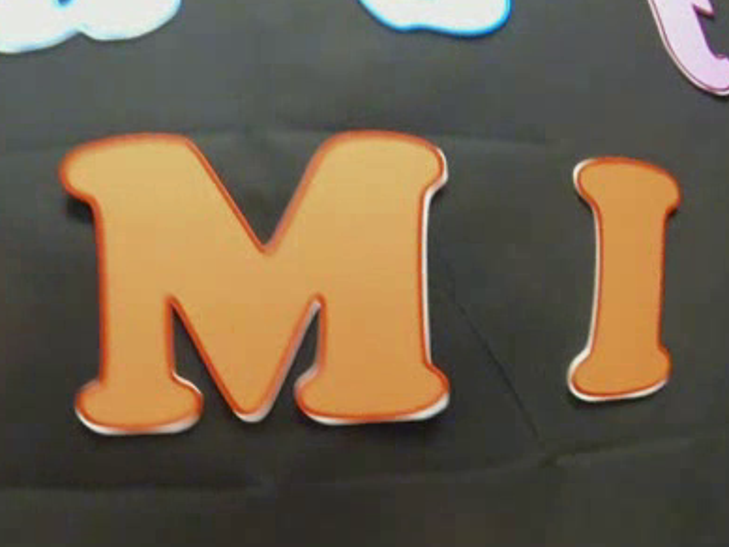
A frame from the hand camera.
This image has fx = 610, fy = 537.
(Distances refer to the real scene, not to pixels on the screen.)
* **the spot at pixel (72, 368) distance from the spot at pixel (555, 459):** 0.535 m.
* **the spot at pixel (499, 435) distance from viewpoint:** 0.629 m.
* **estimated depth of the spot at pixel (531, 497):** 0.634 m.
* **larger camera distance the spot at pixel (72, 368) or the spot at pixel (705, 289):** The spot at pixel (705, 289).
